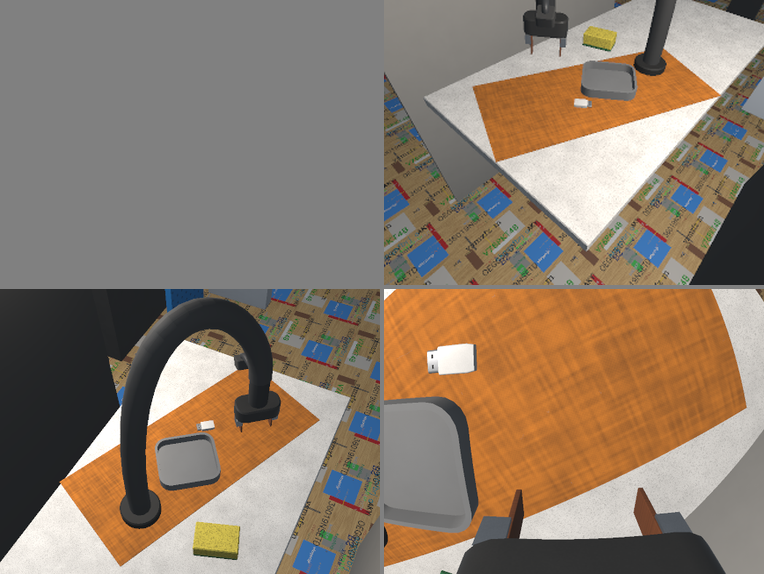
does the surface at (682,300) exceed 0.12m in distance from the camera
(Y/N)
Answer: Y
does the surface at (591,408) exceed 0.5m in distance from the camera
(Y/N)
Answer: N
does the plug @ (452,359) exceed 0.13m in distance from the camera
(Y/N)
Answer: Y
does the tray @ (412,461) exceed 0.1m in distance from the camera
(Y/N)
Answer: Y
